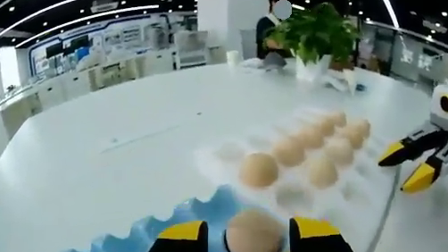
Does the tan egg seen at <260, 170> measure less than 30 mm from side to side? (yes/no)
No
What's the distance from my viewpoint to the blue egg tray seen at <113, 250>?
~109 mm
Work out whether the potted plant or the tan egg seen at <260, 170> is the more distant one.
The potted plant
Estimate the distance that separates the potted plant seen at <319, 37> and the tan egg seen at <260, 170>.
~555 mm
